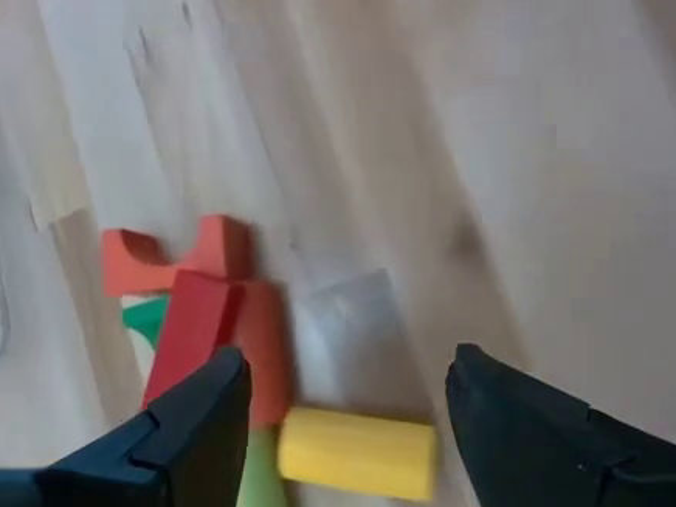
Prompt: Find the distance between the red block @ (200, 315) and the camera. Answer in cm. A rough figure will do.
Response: 20 centimetres

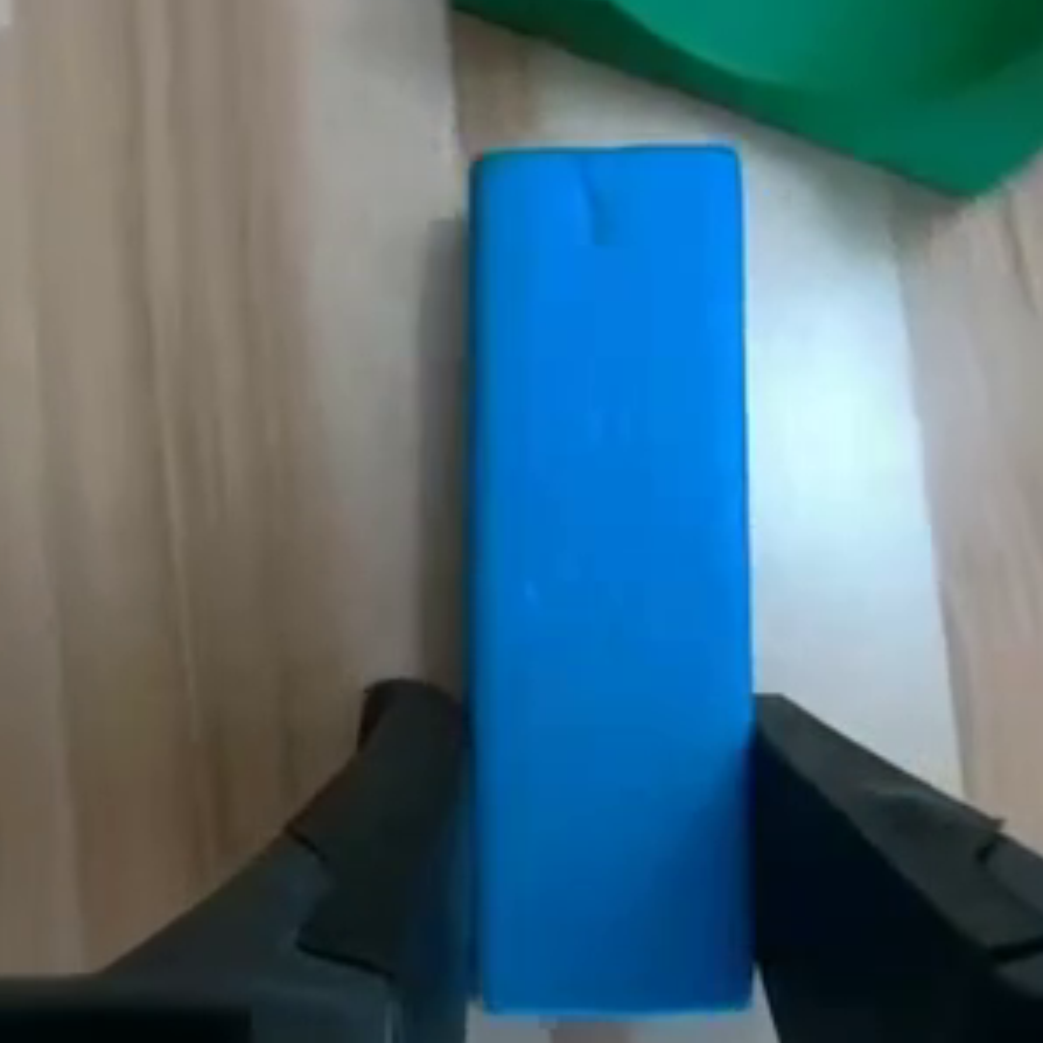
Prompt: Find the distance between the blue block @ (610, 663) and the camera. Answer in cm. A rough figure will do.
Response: 10 centimetres

